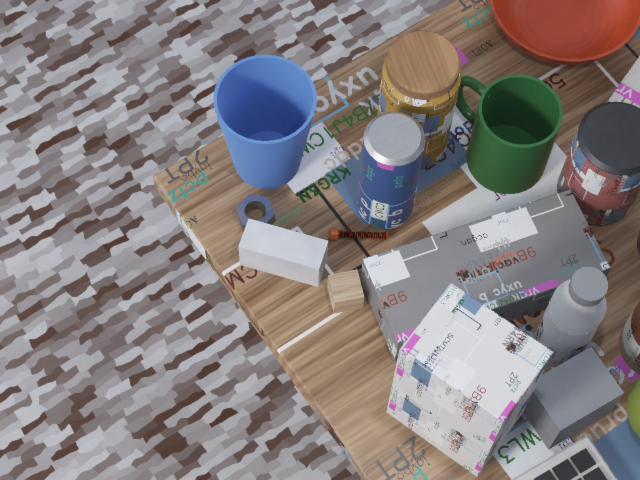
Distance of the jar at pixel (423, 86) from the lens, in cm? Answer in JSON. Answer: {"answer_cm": 116}
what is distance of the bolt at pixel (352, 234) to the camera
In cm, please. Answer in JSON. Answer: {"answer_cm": 125}
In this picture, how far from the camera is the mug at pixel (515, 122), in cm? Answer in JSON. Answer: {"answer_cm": 130}
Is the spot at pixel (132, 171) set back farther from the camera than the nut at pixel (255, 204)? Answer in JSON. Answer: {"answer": true}
